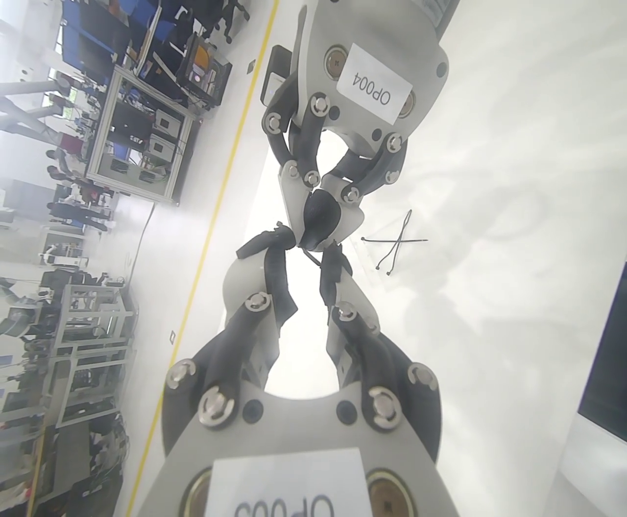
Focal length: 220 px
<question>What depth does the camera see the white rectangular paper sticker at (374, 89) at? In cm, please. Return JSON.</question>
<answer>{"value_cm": 10.4}</answer>
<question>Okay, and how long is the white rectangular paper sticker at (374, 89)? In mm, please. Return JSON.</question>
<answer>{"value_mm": 35}</answer>
